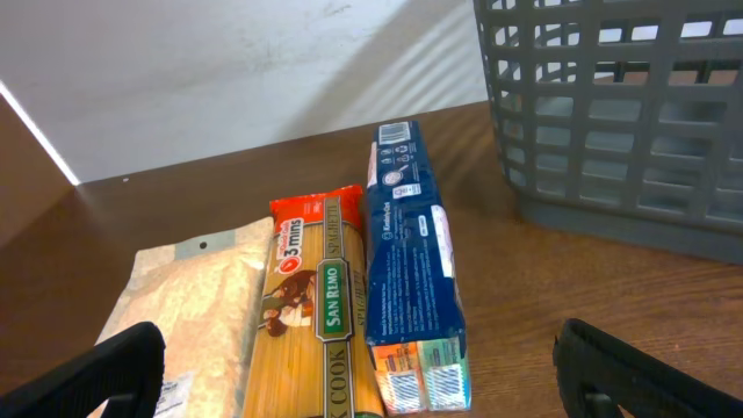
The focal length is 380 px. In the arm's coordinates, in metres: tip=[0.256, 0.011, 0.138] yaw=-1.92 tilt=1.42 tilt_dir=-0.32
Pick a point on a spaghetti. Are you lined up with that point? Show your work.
Spaghetti: at (319, 314)
Going straight down, the gripper lands: below the picture
Offset right in the picture: about -0.062 m
Offset up in the picture: about 0.119 m
Picture right, in the arm's axes = (cos(yaw), sin(yaw)) = (cos(-1.92), sin(-1.92)) = (-0.342, -0.940)
Picture up, in the arm's axes = (-sin(yaw), cos(yaw)) = (0.940, -0.342)
Move = offset right * picture right + offset up * picture up = -0.062 * (-0.342, -0.940) + 0.119 * (0.940, -0.342) = (0.133, 0.018) m
New position = tip + move = (0.256, 0.011) + (0.133, 0.018) = (0.389, 0.029) m
Length of the move = sqrt(0.133^2 + 0.018^2) = 0.134 m
Lined up (within 0.02 m)? 0.134 >= 0.02, so no
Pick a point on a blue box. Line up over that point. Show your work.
Blue box: at (409, 251)
Going straight down, the gripper lands: below the picture
Offset right in the picture: about 0.007 m
Offset up in the picture: about 0.120 m
Picture right, in the arm's axes = (cos(yaw), sin(yaw)) = (cos(-1.92), sin(-1.92)) = (-0.342, -0.940)
Picture up, in the arm's axes = (-sin(yaw), cos(yaw)) = (0.940, -0.342)
Move = offset right * picture right + offset up * picture up = 0.007 * (-0.342, -0.940) + 0.120 * (0.940, -0.342) = (0.110, -0.048) m
New position = tip + move = (0.256, 0.011) + (0.110, -0.048) = (0.366, -0.037) m
Length of the move = sqrt(0.110^2 + (-0.048)^2) = 0.120 m
Lined up before moving (within 0.02 m)? 0.120 >= 0.02, so no
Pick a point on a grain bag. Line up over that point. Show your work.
Grain bag: at (190, 308)
Going straight down, the gripper lands: below the picture
Offset right in the picture: about -0.184 m
Offset up in the picture: about 0.153 m
Picture right, in the arm's axes = (cos(yaw), sin(yaw)) = (cos(-1.92), sin(-1.92)) = (-0.342, -0.940)
Picture up, in the arm's axes = (-sin(yaw), cos(yaw)) = (0.940, -0.342)
Move = offset right * picture right + offset up * picture up = -0.184 * (-0.342, -0.940) + 0.153 * (0.940, -0.342) = (0.207, 0.121) m
New position = tip + move = (0.256, 0.011) + (0.207, 0.121) = (0.463, 0.132) m
Length of the move = sqrt(0.207^2 + 0.121^2) = 0.240 m
Lined up before moving (within 0.02 m)? 0.240 >= 0.02, so no
